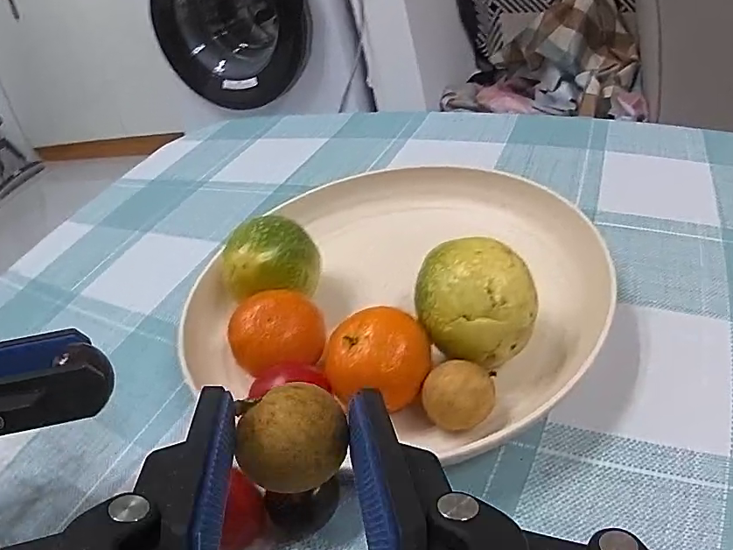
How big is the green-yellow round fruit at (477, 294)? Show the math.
Actual size ≈ 4.5 cm
Edges: (459, 357), (493, 239)
Apparent size = sqrt((493 - 459)^2 + (357 - 239)^2) = 123 px
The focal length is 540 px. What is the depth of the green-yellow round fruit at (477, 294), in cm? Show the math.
Distance from the camera = focal length * actual size / apparent size = 540 * 4.5 / 123 = 19.8 cm
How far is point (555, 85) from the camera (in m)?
1.226
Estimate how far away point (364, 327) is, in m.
0.193
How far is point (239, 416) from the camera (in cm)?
13.2
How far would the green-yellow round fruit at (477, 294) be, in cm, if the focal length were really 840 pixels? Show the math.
Distance from the camera = focal length * actual size / apparent size = 840 * 4.5 / 123 = 30.7 cm
